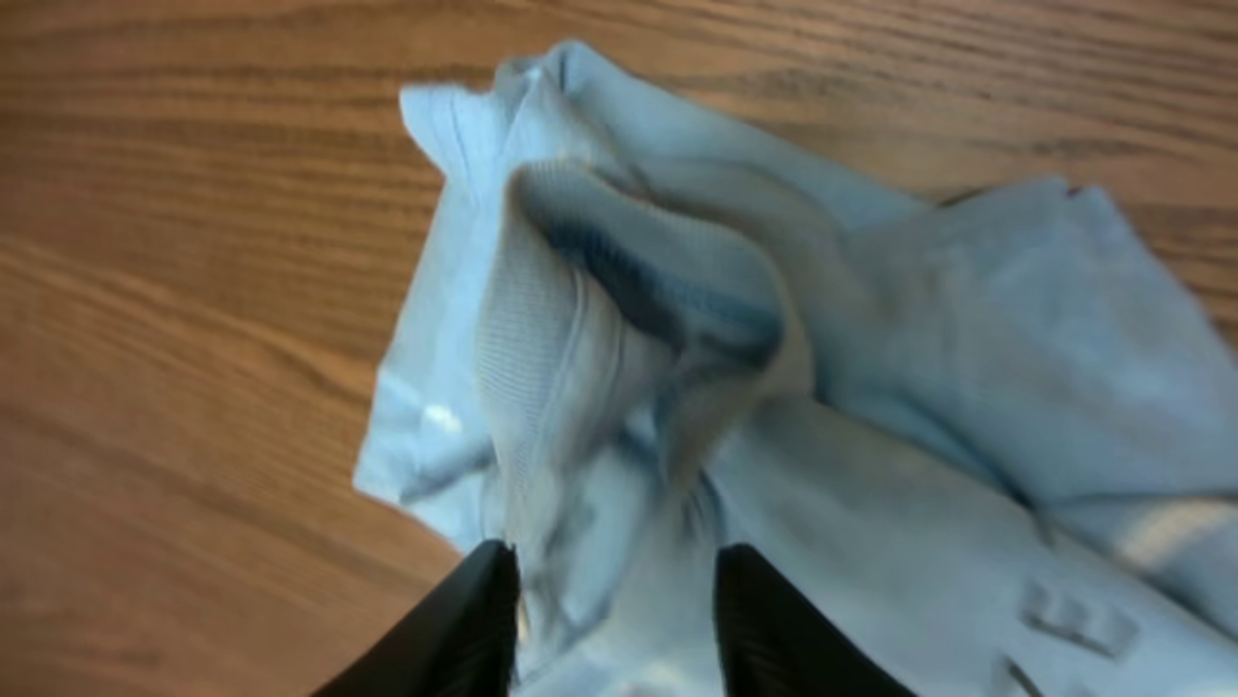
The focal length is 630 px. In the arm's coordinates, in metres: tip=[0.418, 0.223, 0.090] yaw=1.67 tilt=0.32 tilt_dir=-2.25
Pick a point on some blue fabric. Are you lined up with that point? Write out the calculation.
Blue fabric: pixel (732, 349)
Going straight down, the gripper lands at: (678, 423)
Error right in the picture: about 0.012 m
Error up in the picture: about 0.018 m
Picture right, in the arm's axes = (cos(yaw), sin(yaw)) = (cos(1.67), sin(1.67)) = (-0.099, 0.995)
Picture up, in the arm's axes = (-sin(yaw), cos(yaw)) = (-0.995, -0.099)
Move = error right * picture right + error up * picture up = 0.012 * (-0.099, 0.995) + 0.018 * (-0.995, -0.099) = (-0.019, 0.010) m
Goal = tip + move = (0.418, 0.223) + (-0.019, 0.010) = (0.399, 0.233) m
Distance to move = sqrt((-0.019)^2 + 0.010^2) = 0.021 m
Lined up (within 0.02 m)? 0.021 >= 0.02, so no
